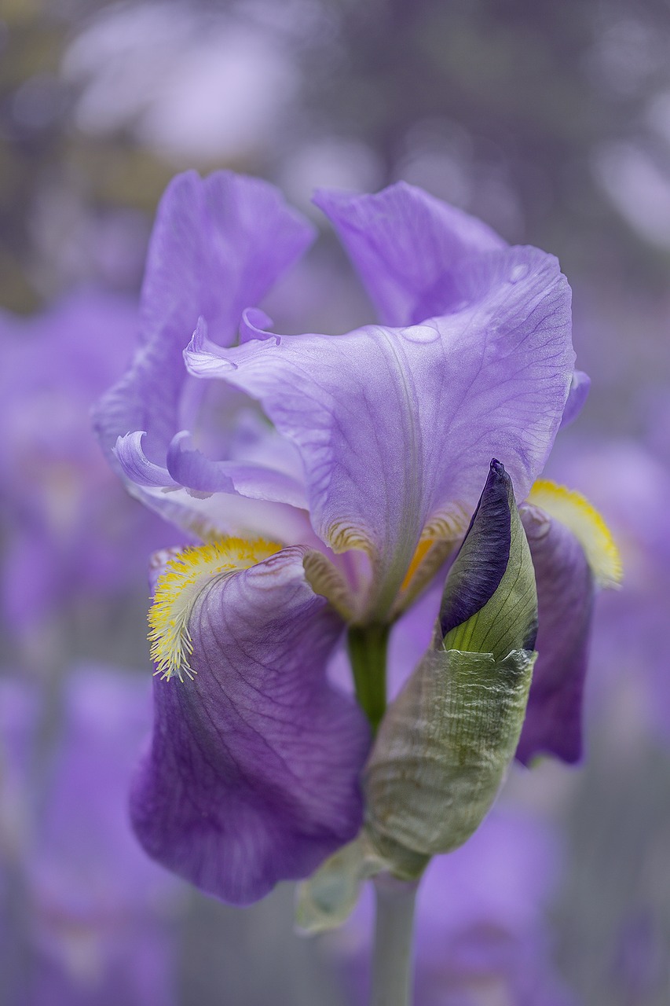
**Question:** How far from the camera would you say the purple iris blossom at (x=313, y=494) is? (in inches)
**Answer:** 8.2 in

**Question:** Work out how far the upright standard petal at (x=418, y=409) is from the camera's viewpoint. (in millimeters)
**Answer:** 212 mm

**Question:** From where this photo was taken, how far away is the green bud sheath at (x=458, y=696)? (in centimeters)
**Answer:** 21.1 cm

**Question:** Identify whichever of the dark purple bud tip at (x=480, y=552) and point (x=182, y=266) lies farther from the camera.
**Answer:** point (x=182, y=266)

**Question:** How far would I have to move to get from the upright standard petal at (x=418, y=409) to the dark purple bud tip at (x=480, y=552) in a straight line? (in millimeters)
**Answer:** 24 mm

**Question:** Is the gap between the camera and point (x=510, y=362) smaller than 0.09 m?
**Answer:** no

